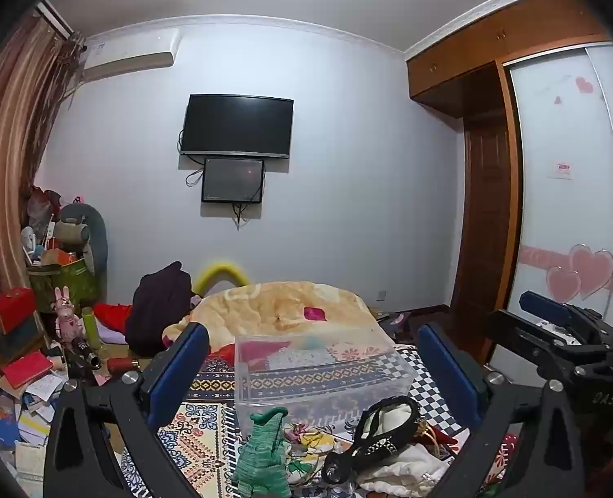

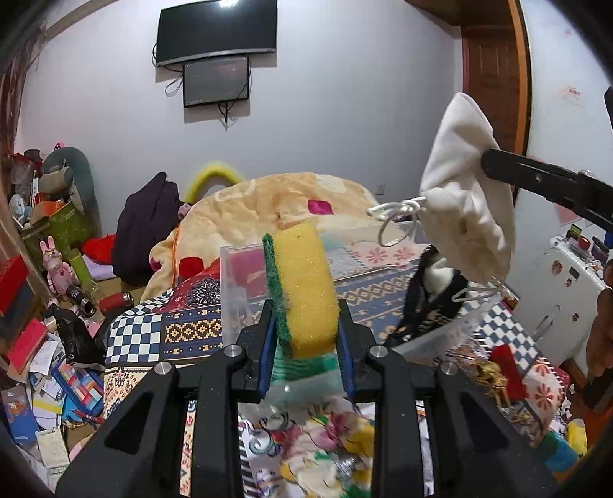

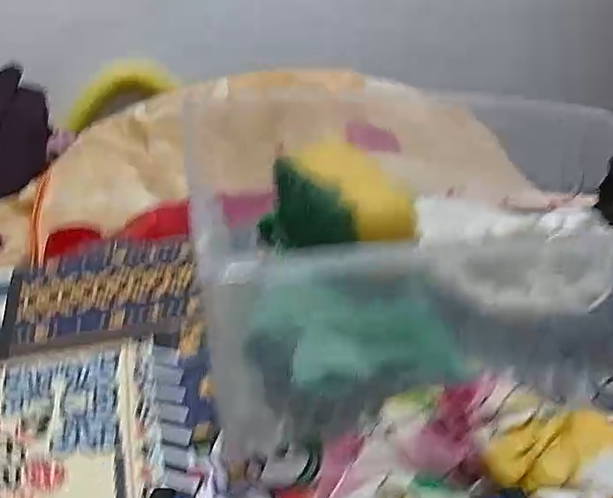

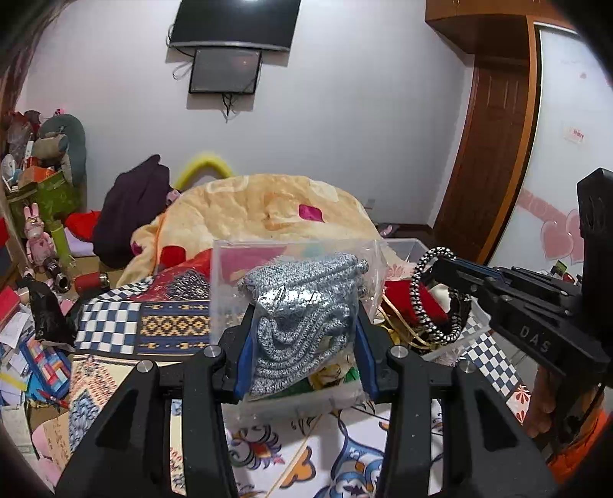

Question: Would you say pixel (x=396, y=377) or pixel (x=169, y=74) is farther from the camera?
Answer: pixel (x=169, y=74)

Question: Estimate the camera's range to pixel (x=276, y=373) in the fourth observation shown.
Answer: 10 cm

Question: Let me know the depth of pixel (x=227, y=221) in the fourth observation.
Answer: 67 cm

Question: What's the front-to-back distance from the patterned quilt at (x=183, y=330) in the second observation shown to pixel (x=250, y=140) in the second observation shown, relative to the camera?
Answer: 113 cm

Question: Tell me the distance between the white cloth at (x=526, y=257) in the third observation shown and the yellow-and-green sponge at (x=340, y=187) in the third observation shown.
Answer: 7 cm

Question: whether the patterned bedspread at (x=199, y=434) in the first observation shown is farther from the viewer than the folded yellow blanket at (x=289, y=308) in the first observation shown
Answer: no

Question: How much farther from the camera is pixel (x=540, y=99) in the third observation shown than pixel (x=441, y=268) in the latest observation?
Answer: 169 cm

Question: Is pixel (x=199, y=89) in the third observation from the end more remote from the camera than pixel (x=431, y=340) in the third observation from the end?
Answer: yes

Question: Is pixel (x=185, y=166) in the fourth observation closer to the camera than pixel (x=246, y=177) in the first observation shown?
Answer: yes

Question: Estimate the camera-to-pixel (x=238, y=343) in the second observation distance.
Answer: 9 cm

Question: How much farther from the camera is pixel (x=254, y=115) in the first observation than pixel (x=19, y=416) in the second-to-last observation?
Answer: 130 cm

